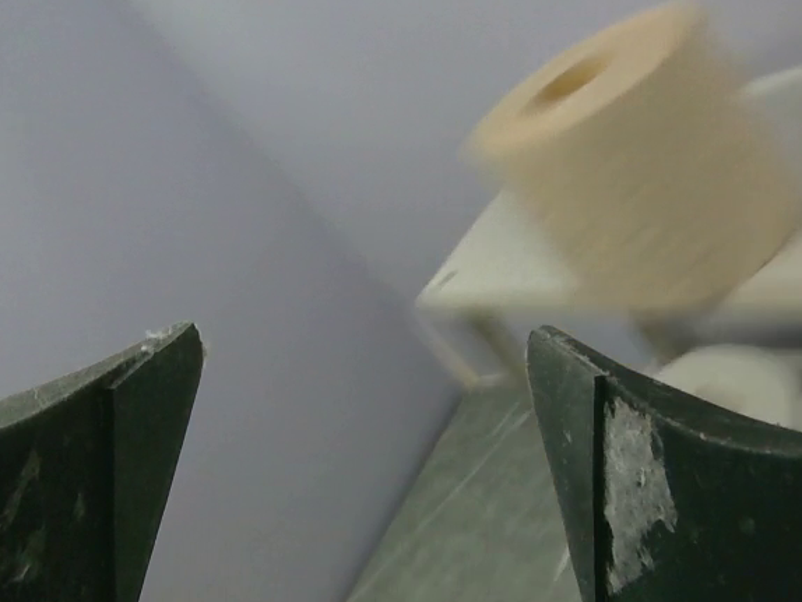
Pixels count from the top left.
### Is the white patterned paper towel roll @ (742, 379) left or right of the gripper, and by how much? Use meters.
right 0.26 m

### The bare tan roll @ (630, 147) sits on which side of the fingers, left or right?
right

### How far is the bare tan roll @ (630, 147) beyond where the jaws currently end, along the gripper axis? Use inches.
4 in

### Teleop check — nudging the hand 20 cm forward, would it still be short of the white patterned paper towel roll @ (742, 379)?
nope

